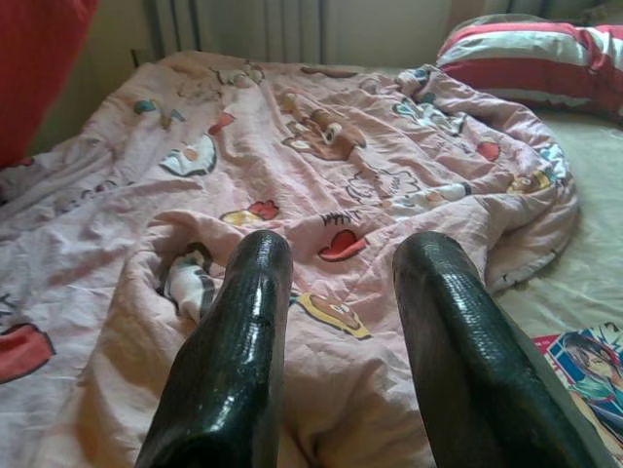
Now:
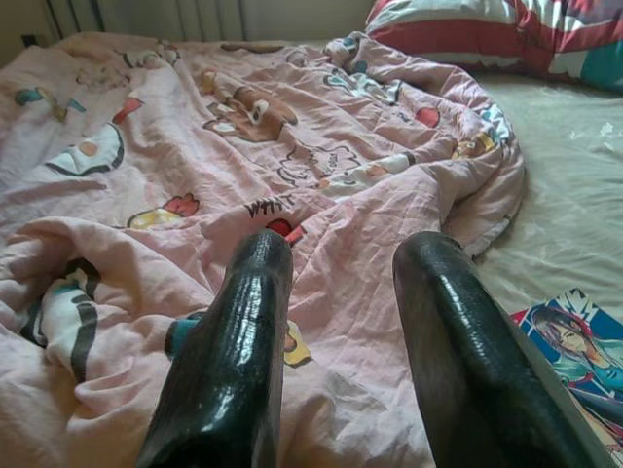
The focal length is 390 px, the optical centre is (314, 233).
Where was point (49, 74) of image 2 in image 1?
[158, 87]
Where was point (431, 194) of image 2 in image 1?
[482, 223]
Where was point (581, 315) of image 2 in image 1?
[612, 346]
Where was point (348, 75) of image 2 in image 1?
[416, 105]
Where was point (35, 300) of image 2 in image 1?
[165, 270]
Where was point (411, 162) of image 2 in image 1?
[467, 192]
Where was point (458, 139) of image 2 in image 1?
[515, 175]
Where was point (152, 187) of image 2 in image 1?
[238, 192]
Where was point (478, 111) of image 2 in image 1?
[538, 149]
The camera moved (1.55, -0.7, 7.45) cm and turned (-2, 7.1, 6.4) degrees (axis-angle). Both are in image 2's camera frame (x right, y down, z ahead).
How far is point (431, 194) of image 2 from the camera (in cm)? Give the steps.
Match in image 1: (482, 223)
Lens distortion: small
Without the rotation = (482, 223) rotated by (2, -7.1, -6.4) degrees = (425, 195)
Disparity in x = 425 - 431 = -6 px, too small to triangulate
Estimated depth ≈ 38.3 cm
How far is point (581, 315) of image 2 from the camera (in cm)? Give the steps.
Match in image 1: (612, 346)
Lens distortion: small
Without the rotation = (612, 346) rotated by (2, -7.1, -6.4) degrees = (549, 295)
Disparity in x = 549 - 581 = -32 px
Pixels from centre = 549 - 314 = 235 px
Depth = (focal length * move right - pixels from centre * move ahead) / disparity = (390 * 1.55 - 235 * 7.45) / (-32) = (604.5 - 1750.75) / (-32) = -1146.25 / (-32) = 35.8 cm
